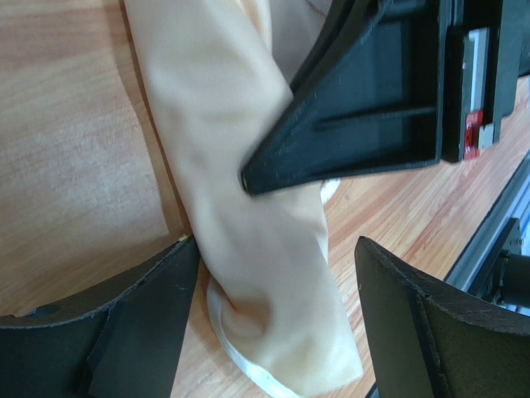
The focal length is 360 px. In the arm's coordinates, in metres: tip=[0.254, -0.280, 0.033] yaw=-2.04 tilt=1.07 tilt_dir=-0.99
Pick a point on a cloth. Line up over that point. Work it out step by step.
Cloth: pixel (207, 40)
Where the gripper would land: (275, 248)
Gap right in the picture ≈ -0.032 m
Gap up in the picture ≈ 0.077 m
Picture right, in the arm's axes = (cos(yaw), sin(yaw)) = (cos(-2.04), sin(-2.04)) = (-0.452, -0.892)
Picture up, in the arm's axes = (-sin(yaw), cos(yaw)) = (0.892, -0.452)
Move = gap right × picture right + gap up × picture up = -0.032 × (-0.452, -0.892) + 0.077 × (0.892, -0.452) = (0.083, -0.006) m
Target = tip + move = (0.254, -0.280) + (0.083, -0.006) = (0.337, -0.286) m
Length of the move = √(0.083² + (-0.006)²) = 0.083 m
Lined up to begin with (within 0.02 m)? 0.083 ≥ 0.02, so no
